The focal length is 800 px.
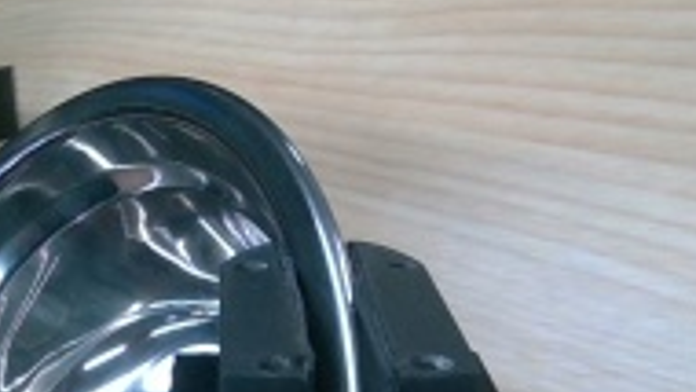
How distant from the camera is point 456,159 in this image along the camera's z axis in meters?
0.172

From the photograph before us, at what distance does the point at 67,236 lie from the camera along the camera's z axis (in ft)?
0.590

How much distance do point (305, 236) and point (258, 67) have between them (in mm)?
130

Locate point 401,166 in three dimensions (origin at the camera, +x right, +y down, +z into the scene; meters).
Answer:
(0.011, -0.006, 0.178)

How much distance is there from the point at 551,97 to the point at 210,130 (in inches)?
2.84

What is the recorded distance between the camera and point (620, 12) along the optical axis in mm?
172

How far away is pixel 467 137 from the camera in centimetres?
17.4

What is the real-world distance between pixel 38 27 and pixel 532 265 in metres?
0.232

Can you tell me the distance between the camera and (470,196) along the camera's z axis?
165 millimetres

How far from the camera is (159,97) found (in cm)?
15.3

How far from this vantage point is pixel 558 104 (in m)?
0.167

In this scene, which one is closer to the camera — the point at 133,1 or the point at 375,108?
the point at 375,108

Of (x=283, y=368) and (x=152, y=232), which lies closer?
(x=283, y=368)

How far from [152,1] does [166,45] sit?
28 millimetres

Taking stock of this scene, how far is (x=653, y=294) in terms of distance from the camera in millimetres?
137

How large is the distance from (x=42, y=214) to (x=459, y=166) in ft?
0.312

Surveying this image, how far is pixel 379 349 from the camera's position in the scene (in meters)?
0.082

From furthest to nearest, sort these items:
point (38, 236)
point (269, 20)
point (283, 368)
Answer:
point (269, 20), point (38, 236), point (283, 368)

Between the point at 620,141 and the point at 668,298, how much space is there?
0.110 ft

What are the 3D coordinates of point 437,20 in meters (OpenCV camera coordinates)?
(0.020, -0.041, 0.197)

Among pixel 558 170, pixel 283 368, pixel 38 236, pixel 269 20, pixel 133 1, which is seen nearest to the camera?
pixel 283 368

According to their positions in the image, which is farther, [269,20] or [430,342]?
[269,20]

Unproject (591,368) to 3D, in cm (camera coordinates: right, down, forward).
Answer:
(4.0, 2.9, 13.4)
